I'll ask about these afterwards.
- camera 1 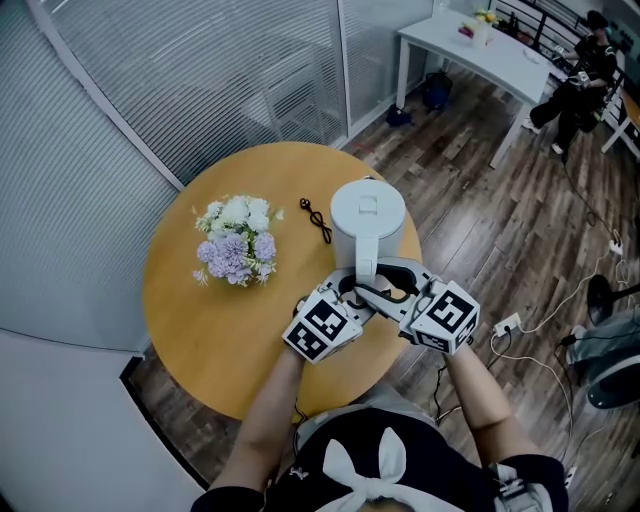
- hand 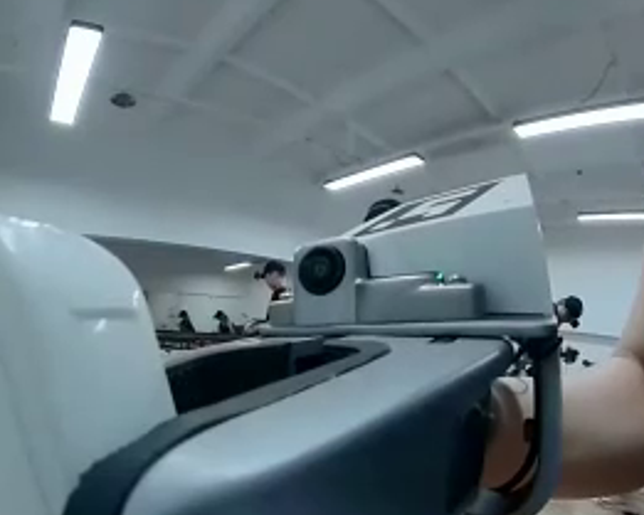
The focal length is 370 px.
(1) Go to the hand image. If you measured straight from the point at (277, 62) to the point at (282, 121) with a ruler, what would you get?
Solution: about 0.86 m
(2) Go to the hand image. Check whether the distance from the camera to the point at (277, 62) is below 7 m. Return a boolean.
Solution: true
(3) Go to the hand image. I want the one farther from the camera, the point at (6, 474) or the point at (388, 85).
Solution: the point at (388, 85)
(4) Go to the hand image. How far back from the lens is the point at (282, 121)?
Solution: about 4.52 m
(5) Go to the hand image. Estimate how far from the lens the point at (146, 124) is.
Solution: about 3.69 m
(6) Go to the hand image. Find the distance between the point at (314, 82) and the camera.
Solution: about 4.07 m
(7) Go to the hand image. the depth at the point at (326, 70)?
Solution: about 3.92 m
